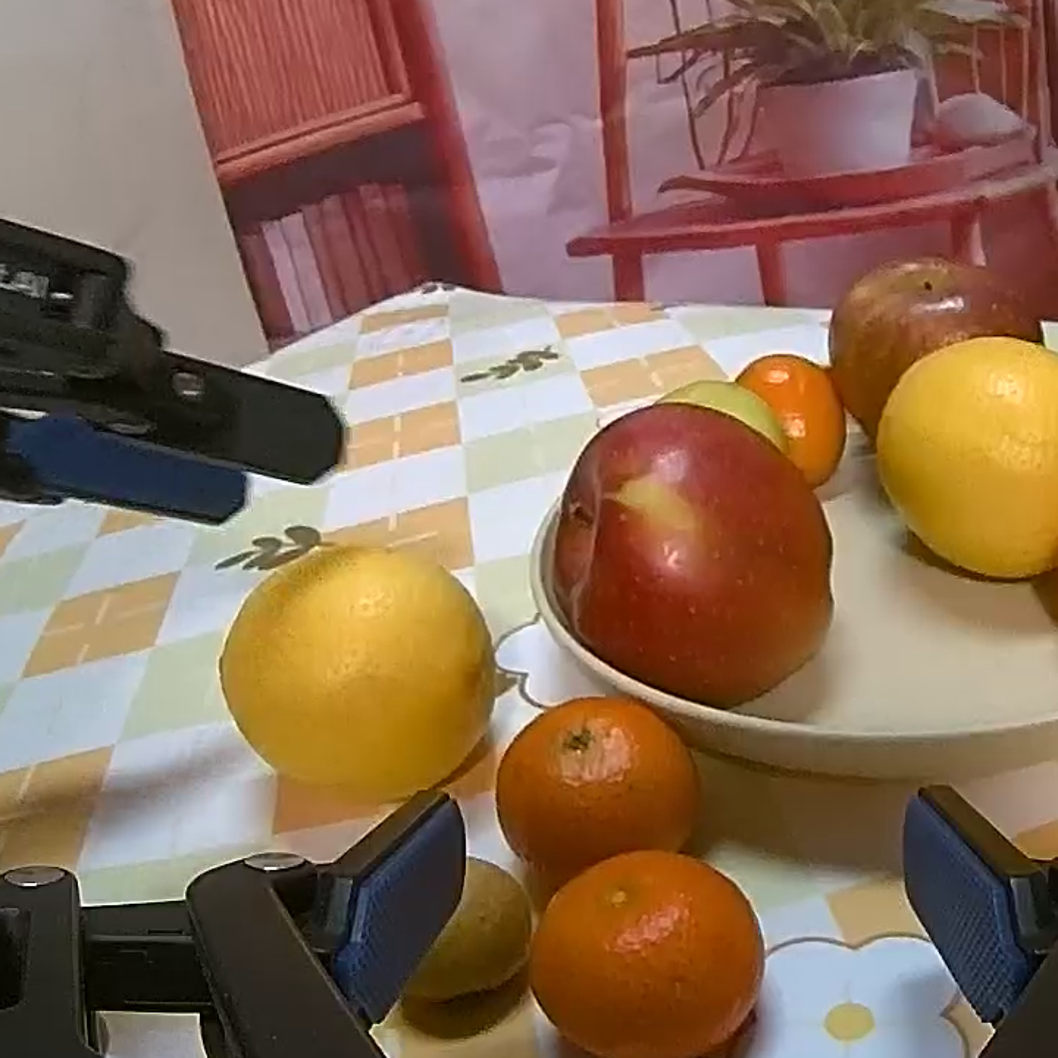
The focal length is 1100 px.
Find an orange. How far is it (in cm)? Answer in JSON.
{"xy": [648, 952], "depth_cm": 15.7}
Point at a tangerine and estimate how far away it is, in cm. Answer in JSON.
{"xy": [600, 781], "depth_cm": 19.3}
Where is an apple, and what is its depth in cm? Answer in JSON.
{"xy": [689, 567], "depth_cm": 21.9}
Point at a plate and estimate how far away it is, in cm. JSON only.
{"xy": [942, 675], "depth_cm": 24.0}
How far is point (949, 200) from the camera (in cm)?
93.4
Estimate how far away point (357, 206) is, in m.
0.86
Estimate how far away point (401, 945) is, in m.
0.11
